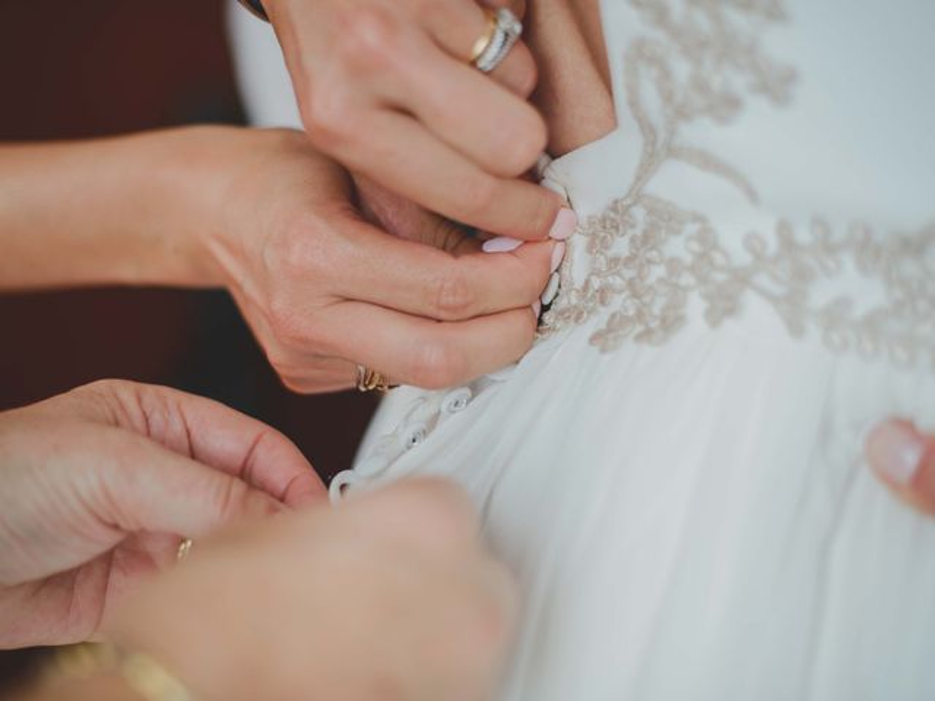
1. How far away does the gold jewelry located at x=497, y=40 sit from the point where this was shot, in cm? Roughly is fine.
About 35 centimetres.
